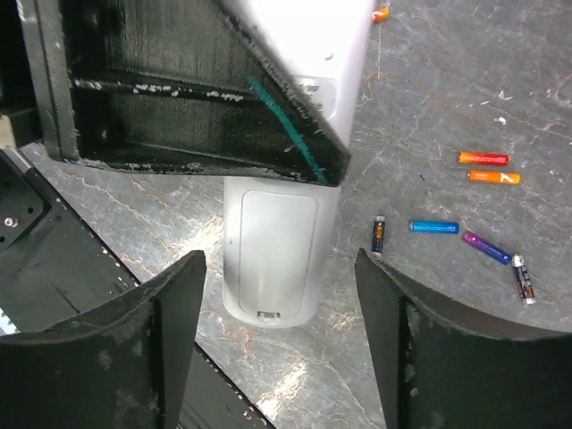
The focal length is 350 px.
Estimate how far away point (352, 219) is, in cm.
32.7
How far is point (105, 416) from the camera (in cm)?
7.0
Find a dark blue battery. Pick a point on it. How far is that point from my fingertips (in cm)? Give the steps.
Where the fingertips would meet: at (279, 257), depth ≈ 14.9 cm
Dark blue battery: at (433, 227), depth ≈ 31.0 cm
Forward = object depth - fingertip depth = 31.0 - 14.9 = 16.1 cm
Right of the fingertips ≈ 13.5 cm
Down from the fingertips ≈ -0.7 cm
Straight-line distance = √(forward² + right² + down²) = √(16.1² + 13.5² + (-0.7)²) = 21.0 cm
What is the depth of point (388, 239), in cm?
32.2
